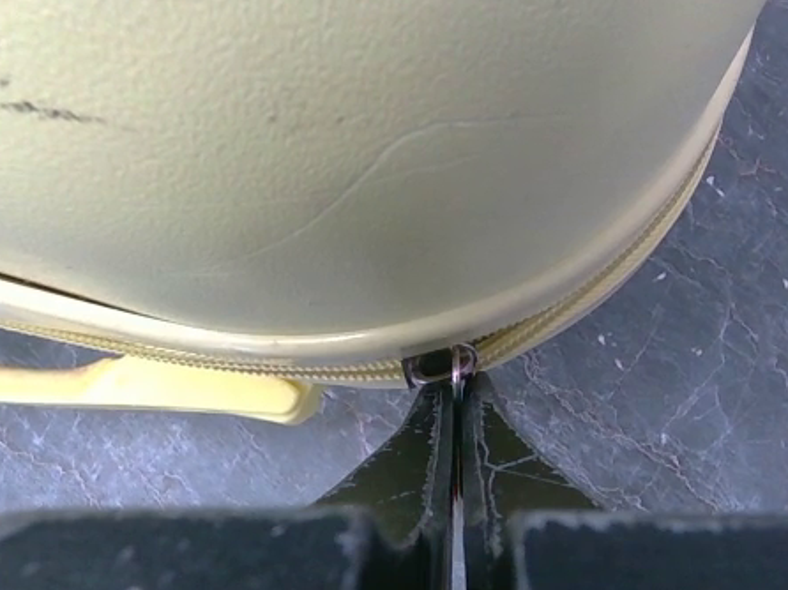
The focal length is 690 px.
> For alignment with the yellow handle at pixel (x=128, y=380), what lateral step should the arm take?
Something like 7.9 cm to the left.
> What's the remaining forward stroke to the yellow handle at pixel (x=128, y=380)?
0.8 cm from the fingertips.
